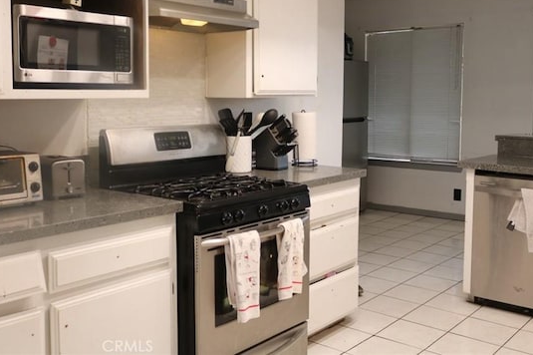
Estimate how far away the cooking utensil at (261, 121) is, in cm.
333.2
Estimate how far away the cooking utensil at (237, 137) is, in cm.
321.1
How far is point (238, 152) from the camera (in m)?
3.211
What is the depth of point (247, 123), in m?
3.414
